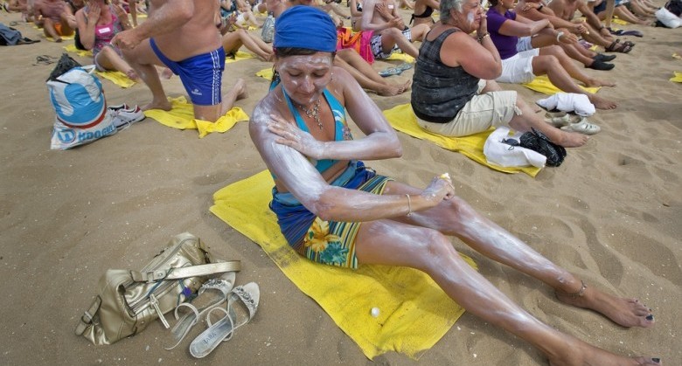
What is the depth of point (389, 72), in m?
5.270
